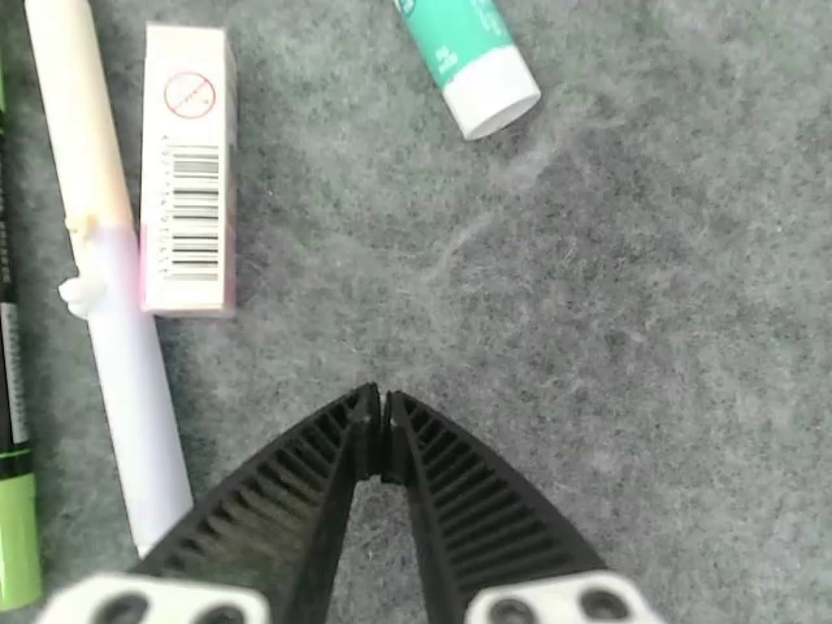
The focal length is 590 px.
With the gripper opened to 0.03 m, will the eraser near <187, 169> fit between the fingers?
Yep

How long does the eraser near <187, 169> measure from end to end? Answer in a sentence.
Lengthwise, the eraser near <187, 169> comes in at around 0.068 m.

